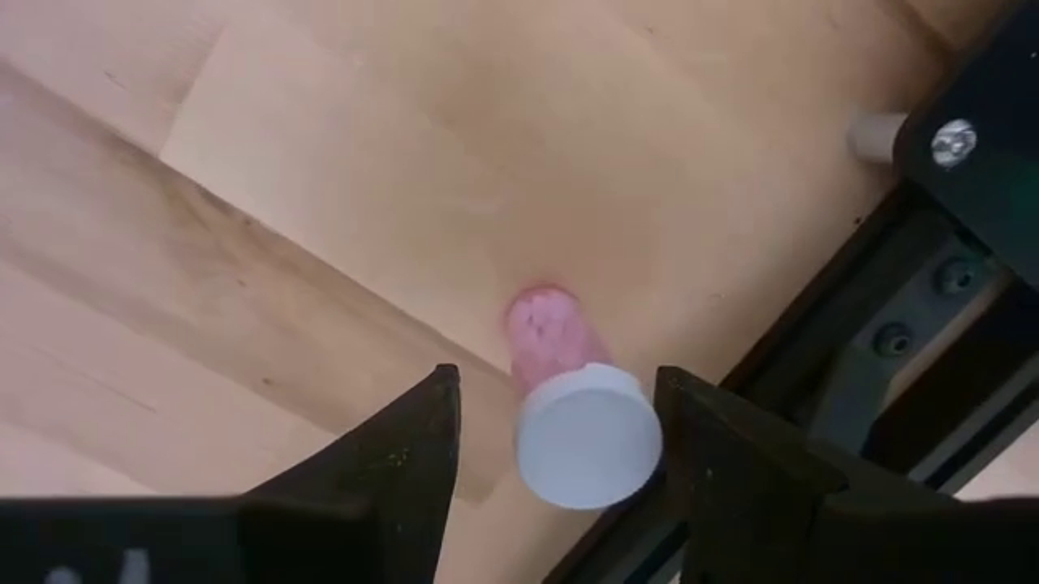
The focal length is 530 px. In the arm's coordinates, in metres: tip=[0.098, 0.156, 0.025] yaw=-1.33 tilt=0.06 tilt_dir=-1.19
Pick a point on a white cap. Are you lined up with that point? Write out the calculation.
White cap: at (585, 437)
Going straight down, the gripper lands at: (567, 383)
Offset right in the image ≈ 0.000 m
Offset up in the image ≈ 0.001 m
Image right, in the arm's axes = (cos(yaw), sin(yaw)) = (cos(-1.33), sin(-1.33)) = (0.238, -0.971)
Image up, in the arm's axes = (-sin(yaw), cos(yaw)) = (0.971, 0.238)
Move = offset right × image right + offset up × image up = 0.000 × (0.238, -0.971) + 0.001 × (0.971, 0.238) = (0.001, 0.000) m
New position = tip + move = (0.098, 0.156) + (0.001, 0.000) = (0.099, 0.156) m
Distance to move = √(0.001² + 0.000²) = 0.001 m
Lined up (within 0.02 m)? 0.001 < 0.02, so yes
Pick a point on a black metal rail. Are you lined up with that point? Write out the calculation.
Black metal rail: at (909, 326)
Going straight down, the gripper lands at: (567, 383)
Offset right in the image ≈ 0.089 m
Offset up in the image ≈ 0.003 m
Image right, in the arm's axes = (cos(yaw), sin(yaw)) = (cos(-1.33), sin(-1.33)) = (0.238, -0.971)
Image up, in the arm's axes = (-sin(yaw), cos(yaw)) = (0.971, 0.238)
Move = offset right × image right + offset up × image up = 0.089 × (0.238, -0.971) + 0.003 × (0.971, 0.238) = (0.024, -0.086) m
New position = tip + move = (0.098, 0.156) + (0.024, -0.086) = (0.122, 0.070) m
Distance to move = √(0.024² + (-0.086)²) = 0.089 m
Lined up (within 0.02 m)? 0.089 ≥ 0.02, so no
